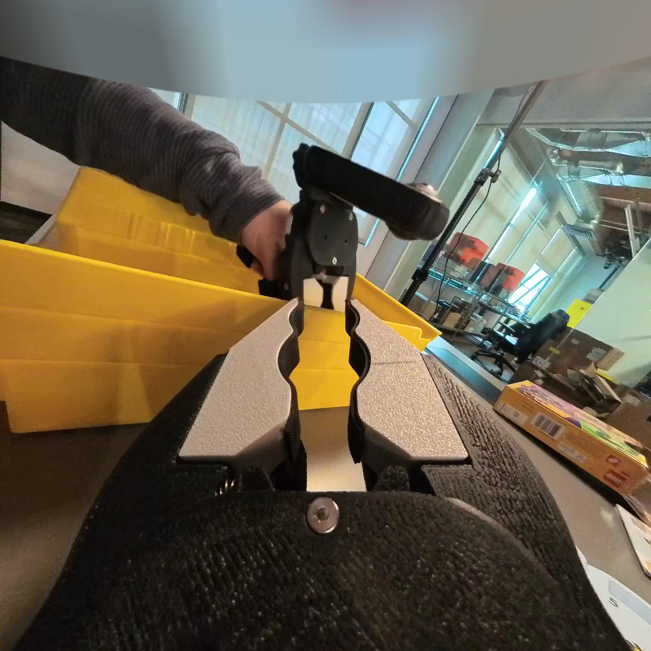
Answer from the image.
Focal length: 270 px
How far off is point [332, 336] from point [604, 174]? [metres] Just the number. 5.027
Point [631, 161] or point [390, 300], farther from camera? point [631, 161]
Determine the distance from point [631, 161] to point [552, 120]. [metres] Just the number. 1.521
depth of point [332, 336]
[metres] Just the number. 0.191
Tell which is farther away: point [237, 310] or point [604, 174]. point [604, 174]
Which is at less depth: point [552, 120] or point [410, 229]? point [410, 229]
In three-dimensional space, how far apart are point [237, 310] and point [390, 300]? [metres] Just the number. 0.203
